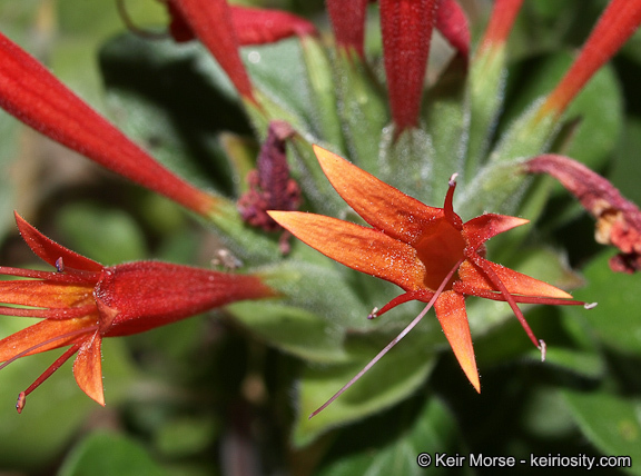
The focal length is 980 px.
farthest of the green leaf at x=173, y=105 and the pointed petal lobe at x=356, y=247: the green leaf
